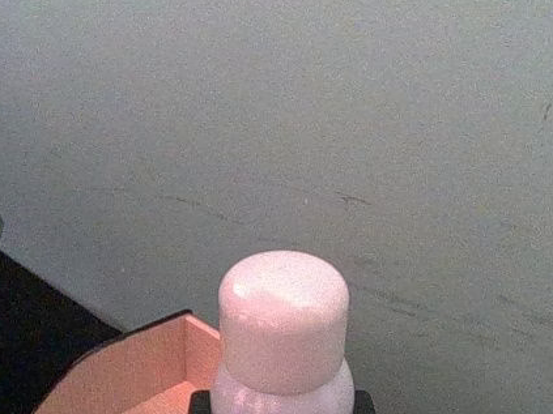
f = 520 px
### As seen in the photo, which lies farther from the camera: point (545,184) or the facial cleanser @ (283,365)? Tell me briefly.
Probably point (545,184).

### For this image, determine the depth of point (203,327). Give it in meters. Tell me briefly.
Depth: 0.341 m.

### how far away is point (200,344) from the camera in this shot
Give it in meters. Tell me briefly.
Point (200,344) sits about 0.343 m away.

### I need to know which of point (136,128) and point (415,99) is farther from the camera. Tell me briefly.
The farther one is point (136,128).

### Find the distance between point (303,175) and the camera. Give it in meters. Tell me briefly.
Roughly 0.364 m from the viewpoint.

